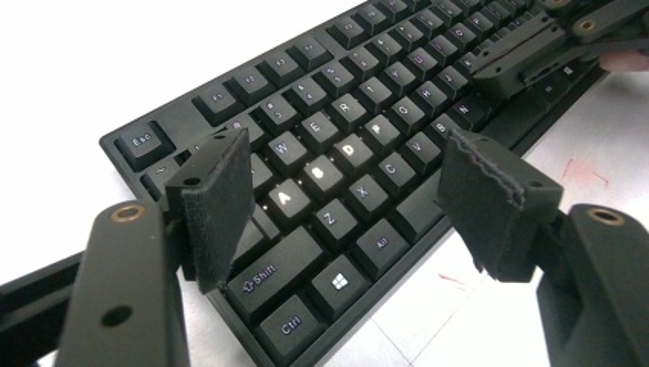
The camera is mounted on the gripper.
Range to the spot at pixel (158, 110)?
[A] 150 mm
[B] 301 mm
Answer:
A
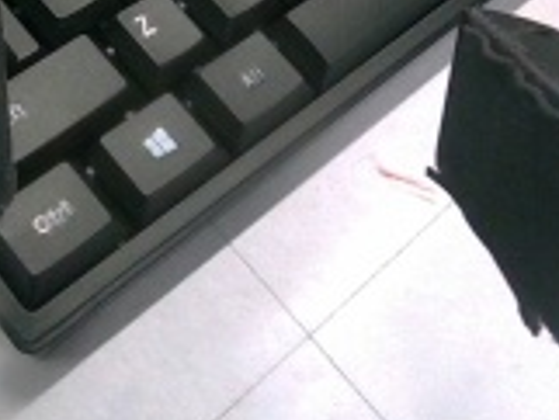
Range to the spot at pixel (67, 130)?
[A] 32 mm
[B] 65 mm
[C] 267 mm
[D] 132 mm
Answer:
D
